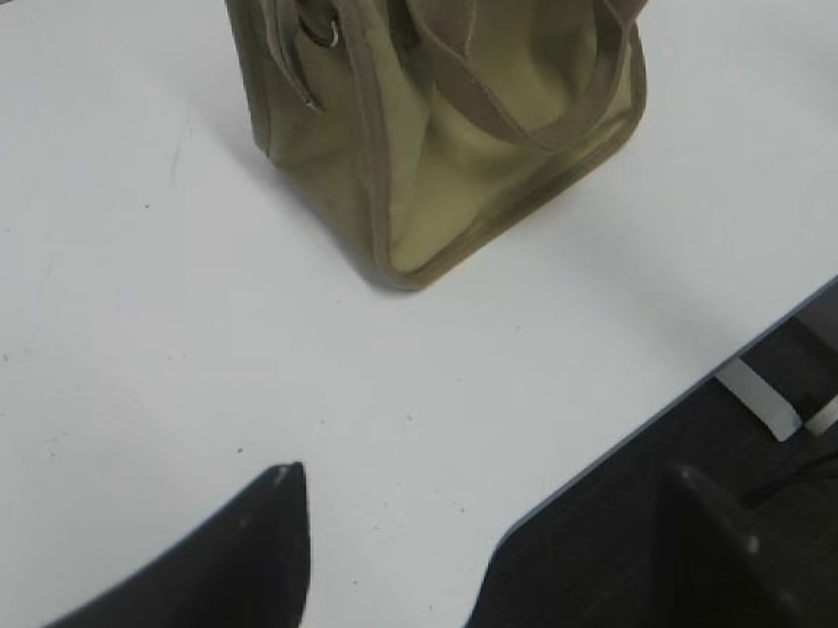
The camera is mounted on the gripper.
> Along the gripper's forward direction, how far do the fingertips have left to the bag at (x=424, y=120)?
28.6 centimetres
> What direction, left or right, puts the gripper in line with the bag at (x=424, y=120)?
left
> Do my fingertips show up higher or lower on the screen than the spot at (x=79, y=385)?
lower
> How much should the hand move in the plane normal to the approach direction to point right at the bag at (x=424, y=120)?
left by 2.7 centimetres and up by 4.4 centimetres
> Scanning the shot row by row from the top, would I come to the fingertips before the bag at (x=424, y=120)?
no
